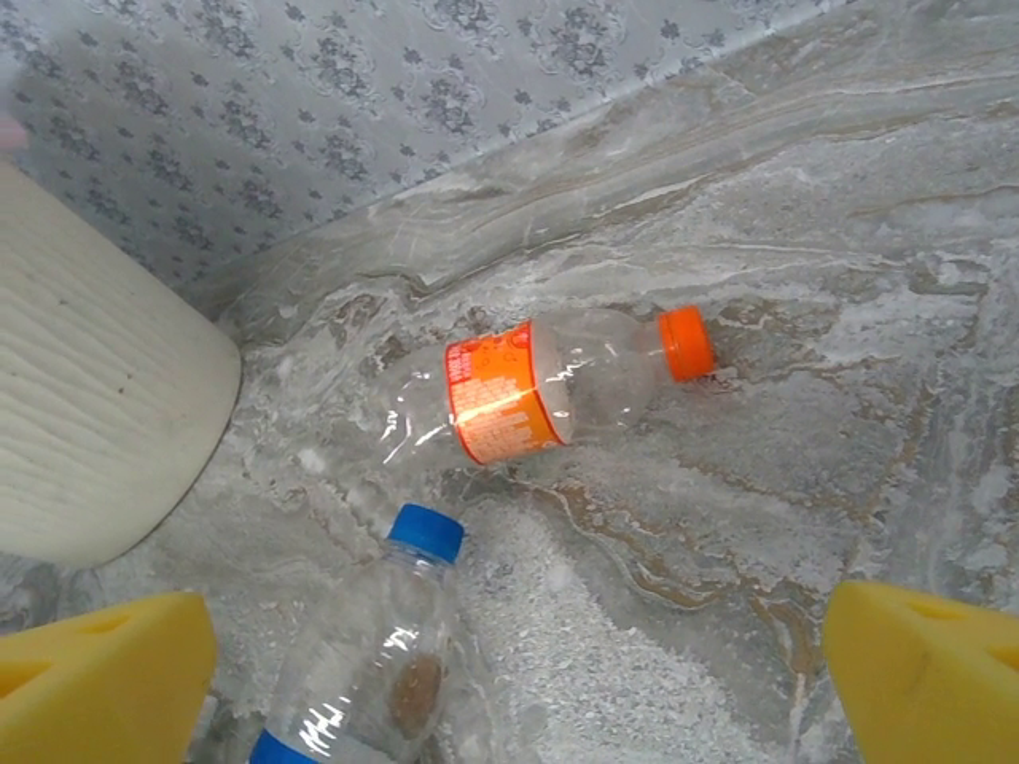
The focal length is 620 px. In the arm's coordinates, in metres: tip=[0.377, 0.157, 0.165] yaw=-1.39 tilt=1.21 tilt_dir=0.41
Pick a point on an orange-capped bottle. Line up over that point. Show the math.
Orange-capped bottle: at (534, 390)
Going straight down, the gripper lands at: (766, 761)
Error right in the picture ≈ -0.046 m
Error up in the picture ≈ 0.131 m
Picture right, in the arm's axes = (cos(yaw), sin(yaw)) = (cos(-1.39), sin(-1.39)) = (0.180, -0.984)
Picture up, in the arm's axes = (-sin(yaw), cos(yaw)) = (0.984, 0.180)
Move = error right * picture right + error up * picture up = -0.046 * (0.180, -0.984) + 0.131 * (0.984, 0.180) = (0.121, 0.069) m
New position = tip + move = (0.377, 0.157) + (0.121, 0.069) = (0.498, 0.226) m
Length of the move = sqrt(0.121^2 + 0.069^2) = 0.139 m
Lined up before the move (within 0.02 m)? 0.139 >= 0.02, so no
